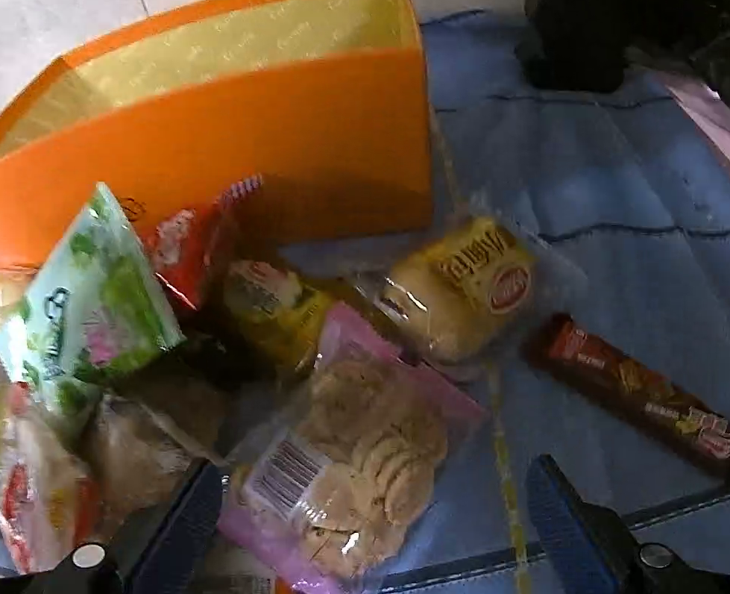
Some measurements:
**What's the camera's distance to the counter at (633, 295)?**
Approximately 0.223 m.

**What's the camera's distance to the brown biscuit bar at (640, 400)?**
Approximately 0.174 m.

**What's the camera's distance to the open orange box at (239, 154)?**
Approximately 0.220 m.

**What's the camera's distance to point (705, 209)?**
Approximately 0.256 m.

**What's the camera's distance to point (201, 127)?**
Approximately 0.205 m.

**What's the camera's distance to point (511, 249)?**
Approximately 0.202 m.

